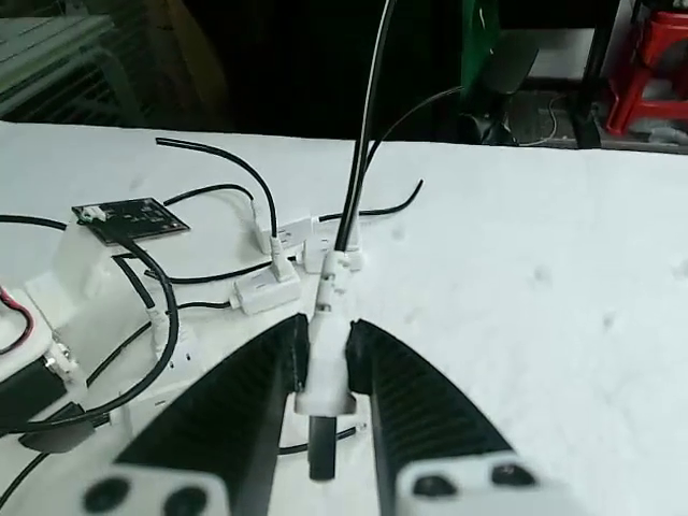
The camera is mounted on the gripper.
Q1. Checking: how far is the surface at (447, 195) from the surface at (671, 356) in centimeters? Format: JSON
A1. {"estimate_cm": 20.8}

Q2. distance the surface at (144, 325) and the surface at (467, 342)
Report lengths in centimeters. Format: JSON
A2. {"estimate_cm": 23.5}

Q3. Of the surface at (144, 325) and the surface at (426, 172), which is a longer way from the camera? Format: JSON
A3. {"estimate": "surface at (426, 172)"}

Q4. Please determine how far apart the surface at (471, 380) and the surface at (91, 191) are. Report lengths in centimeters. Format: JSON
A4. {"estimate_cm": 42.2}

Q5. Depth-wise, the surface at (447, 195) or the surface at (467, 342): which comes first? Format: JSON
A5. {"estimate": "surface at (467, 342)"}

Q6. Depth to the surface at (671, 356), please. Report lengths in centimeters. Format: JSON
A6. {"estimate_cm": 30.1}

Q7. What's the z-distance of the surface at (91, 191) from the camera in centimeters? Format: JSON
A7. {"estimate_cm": 51.1}

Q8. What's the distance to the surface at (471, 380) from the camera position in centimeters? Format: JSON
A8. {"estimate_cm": 30.5}

